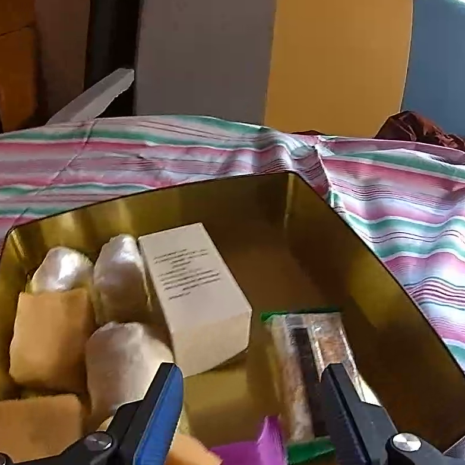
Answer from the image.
Input: Let's figure out how wide the white box located at x=200, y=300 is.
Output: 5.0cm.
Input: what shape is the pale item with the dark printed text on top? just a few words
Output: a rectangular block
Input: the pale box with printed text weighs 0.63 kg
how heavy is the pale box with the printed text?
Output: the pale box weighs 0.63 kg.
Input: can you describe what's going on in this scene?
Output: a gold-coloured tray sits on a striped pink, green and white cloth, holding a pale box with printed text, a clear packet with green edges, and some tan and whitish lumps on the left. two dark gripper fingers reach in from the bottom, and there are grey, yellow and blue panels in the background.
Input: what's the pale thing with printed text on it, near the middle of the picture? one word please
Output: box
